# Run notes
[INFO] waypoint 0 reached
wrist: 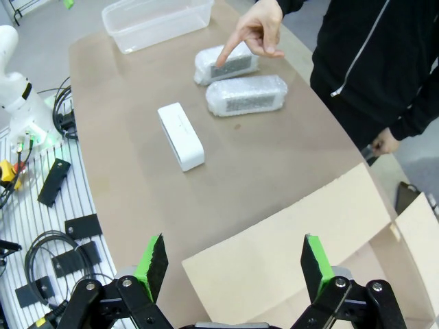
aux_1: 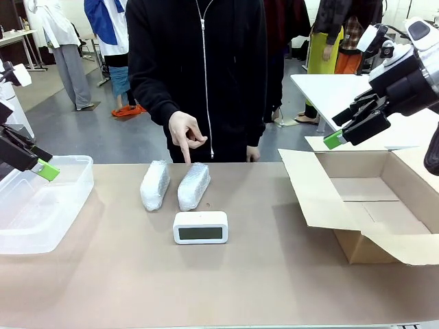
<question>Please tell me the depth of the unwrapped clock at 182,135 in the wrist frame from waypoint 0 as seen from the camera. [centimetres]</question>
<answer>46.3 centimeters</answer>
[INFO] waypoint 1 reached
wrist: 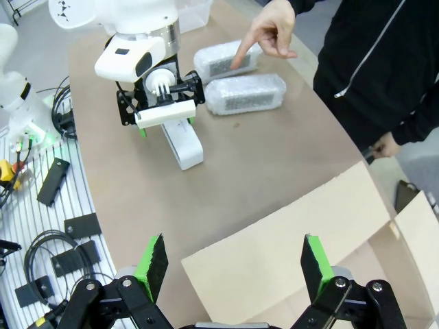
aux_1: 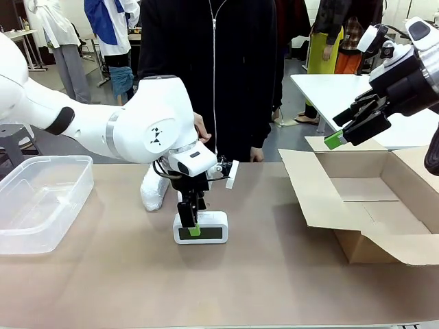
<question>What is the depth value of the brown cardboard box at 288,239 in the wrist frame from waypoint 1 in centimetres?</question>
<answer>33.7 centimeters</answer>
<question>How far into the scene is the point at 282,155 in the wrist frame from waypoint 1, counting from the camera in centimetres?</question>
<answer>52.6 centimeters</answer>
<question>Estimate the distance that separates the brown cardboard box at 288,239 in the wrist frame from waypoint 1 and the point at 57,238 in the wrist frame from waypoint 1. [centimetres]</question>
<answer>57.8 centimeters</answer>
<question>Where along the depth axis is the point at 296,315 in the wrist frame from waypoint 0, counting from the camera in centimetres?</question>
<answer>39.1 centimeters</answer>
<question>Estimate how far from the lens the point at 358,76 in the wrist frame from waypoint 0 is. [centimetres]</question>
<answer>54.1 centimeters</answer>
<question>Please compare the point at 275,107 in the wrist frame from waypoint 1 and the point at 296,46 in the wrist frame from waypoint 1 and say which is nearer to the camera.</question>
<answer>the point at 275,107 in the wrist frame from waypoint 1</answer>
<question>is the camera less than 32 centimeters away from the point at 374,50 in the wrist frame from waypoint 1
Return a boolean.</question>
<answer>false</answer>
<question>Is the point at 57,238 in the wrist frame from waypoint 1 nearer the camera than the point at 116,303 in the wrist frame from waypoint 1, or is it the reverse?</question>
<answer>the point at 116,303 in the wrist frame from waypoint 1</answer>
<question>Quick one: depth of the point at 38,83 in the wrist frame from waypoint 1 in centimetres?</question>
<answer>176.7 centimeters</answer>
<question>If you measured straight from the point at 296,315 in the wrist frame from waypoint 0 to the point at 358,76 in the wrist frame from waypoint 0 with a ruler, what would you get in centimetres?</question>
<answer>57.4 centimeters</answer>
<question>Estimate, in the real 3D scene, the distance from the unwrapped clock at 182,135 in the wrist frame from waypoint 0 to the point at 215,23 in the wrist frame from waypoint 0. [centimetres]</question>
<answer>49.1 centimeters</answer>
